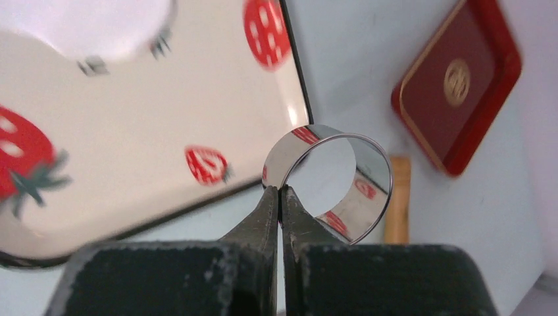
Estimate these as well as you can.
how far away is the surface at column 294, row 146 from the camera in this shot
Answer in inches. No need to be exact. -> Roughly 6 in
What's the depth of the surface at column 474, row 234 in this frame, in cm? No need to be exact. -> Roughly 45 cm
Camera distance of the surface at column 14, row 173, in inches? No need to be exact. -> Roughly 8 in
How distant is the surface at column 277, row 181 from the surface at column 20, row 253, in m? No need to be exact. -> Roughly 0.19 m
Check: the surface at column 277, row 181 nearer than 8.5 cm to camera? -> No
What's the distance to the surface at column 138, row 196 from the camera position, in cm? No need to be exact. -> Roughly 23 cm
